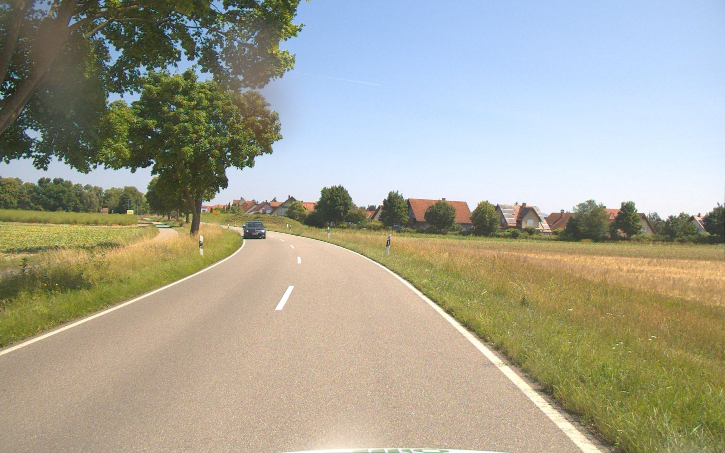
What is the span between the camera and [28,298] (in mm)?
11511

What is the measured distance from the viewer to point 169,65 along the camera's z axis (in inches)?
557

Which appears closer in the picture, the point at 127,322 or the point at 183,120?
the point at 127,322

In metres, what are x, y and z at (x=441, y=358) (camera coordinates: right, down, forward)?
(0.85, 1.50, 7.07)

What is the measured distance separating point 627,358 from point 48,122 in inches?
527

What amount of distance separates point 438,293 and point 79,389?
7630 mm

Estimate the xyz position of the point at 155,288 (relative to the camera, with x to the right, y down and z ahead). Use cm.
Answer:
(-487, 144, 1393)

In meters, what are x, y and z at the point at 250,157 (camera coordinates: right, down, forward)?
(-7.69, -4.07, 39.70)

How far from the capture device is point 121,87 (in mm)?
15059

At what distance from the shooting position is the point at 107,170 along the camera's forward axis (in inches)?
644

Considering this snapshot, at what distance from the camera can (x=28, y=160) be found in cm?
1450

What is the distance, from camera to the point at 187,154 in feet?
114

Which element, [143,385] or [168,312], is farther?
[168,312]

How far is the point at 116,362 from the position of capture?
6651mm

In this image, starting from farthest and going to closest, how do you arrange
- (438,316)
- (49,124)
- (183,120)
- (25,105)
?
(183,120) > (49,124) > (25,105) > (438,316)

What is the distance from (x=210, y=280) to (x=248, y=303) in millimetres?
4800

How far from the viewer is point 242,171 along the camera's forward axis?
36.5 meters

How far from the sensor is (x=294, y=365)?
647 centimetres

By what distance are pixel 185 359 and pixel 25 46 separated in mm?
7852

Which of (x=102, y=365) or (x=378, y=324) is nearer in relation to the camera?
(x=102, y=365)

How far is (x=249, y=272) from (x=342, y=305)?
7.85 metres

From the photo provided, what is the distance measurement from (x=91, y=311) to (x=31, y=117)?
225 inches

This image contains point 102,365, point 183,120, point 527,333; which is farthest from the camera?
point 183,120
